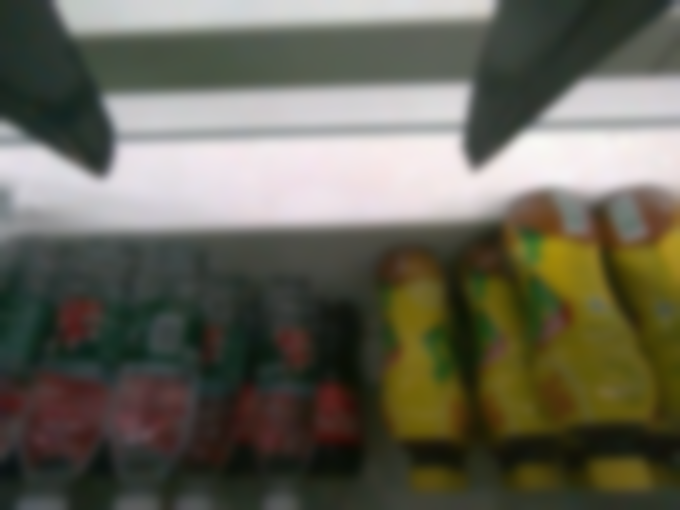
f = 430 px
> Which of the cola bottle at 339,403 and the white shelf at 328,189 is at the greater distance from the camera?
The farther one is the cola bottle.
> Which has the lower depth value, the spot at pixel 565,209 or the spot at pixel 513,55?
The spot at pixel 513,55 is nearer the lens.
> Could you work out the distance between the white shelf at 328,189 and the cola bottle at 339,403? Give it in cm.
Best guess: 23.7 centimetres.
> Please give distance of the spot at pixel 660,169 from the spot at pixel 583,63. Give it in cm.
The distance is about 31.8 centimetres.
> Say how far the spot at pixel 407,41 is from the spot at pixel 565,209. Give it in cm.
Somewhere around 29.0 centimetres.
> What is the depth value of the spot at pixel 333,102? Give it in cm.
The spot at pixel 333,102 sits about 28.8 centimetres away.
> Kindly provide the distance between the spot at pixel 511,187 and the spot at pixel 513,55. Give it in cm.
Roughly 28.0 centimetres in a straight line.
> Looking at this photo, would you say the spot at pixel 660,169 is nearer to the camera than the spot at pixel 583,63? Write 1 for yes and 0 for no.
0
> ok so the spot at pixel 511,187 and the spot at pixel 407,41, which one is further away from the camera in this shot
It's the spot at pixel 407,41.
